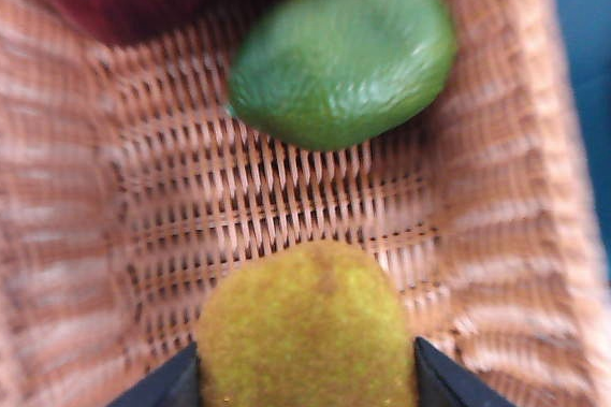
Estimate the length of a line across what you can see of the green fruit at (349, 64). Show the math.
Actual span ≈ 7.8 cm
Opposite edges: (231, 64), (451, 64)
Span in pixels = 451 − 231 = 220 px
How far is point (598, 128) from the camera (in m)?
0.22
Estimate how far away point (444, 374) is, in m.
0.10
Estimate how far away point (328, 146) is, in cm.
17.8
